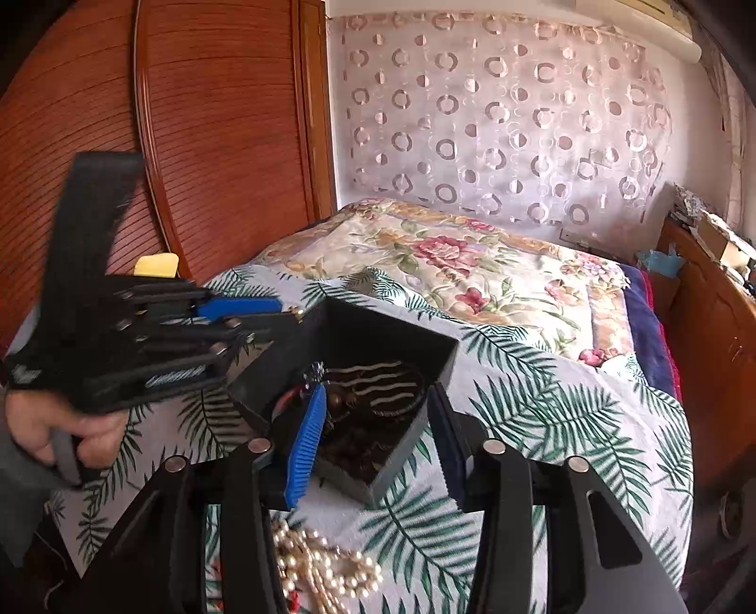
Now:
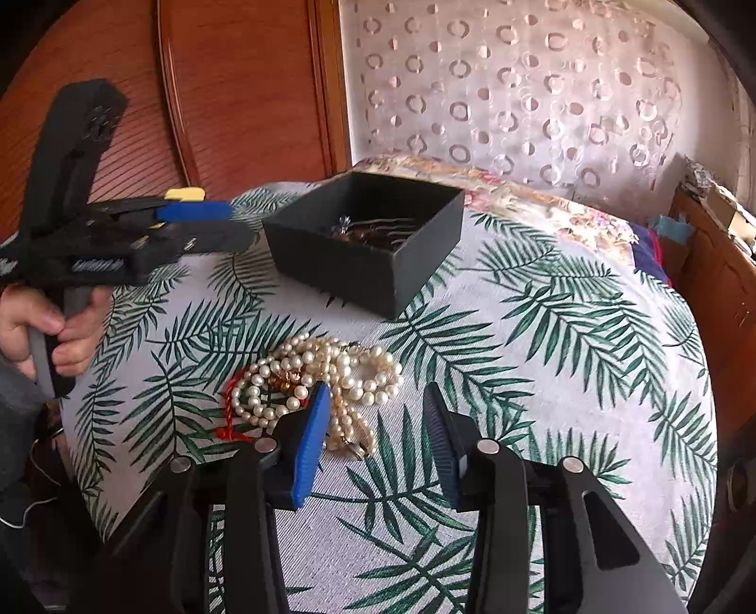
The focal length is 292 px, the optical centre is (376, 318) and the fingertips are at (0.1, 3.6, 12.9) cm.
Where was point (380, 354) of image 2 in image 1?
[360, 558]
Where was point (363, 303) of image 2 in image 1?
[341, 489]
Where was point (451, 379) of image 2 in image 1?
[428, 573]
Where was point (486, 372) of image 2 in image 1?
[463, 563]
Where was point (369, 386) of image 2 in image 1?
[350, 582]
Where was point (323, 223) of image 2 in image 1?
[295, 364]
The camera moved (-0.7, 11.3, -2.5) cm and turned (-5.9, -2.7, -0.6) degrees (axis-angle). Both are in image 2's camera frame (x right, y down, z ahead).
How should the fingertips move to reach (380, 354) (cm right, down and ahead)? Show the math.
Match in image 1: (360, 558)
Lens distortion: too large to triangulate
Depth by eye: about 17.5 cm
Right of the camera = (x - centre x) * depth / focal length = (380 - 376) * 17.5 / 292 = 0.2 cm
Down from the camera = (y - centre y) * depth / focal length = (354 - 318) * 17.5 / 292 = 2.2 cm
Offset = (right, down, depth) - fingertips = (0.2, 2.2, 17.5) - (0.1, 3.6, 12.9) = (0.1, -1.4, 4.6) cm
Is that point where the fingertips would close? no
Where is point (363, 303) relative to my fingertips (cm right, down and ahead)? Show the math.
Match in image 1: (341, 489)
Lens distortion: too large to triangulate
Depth by eye: about 21.5 cm
Right of the camera = (x - centre x) * depth / focal length = (363 - 376) * 21.5 / 292 = -1.0 cm
Down from the camera = (y - centre y) * depth / focal length = (303 - 318) * 21.5 / 292 = -1.1 cm
Offset = (right, down, depth) - fingertips = (-1.0, -1.1, 21.5) - (0.1, 3.6, 12.9) = (-1.1, -4.7, 8.6) cm
Is that point where the fingertips would close? no
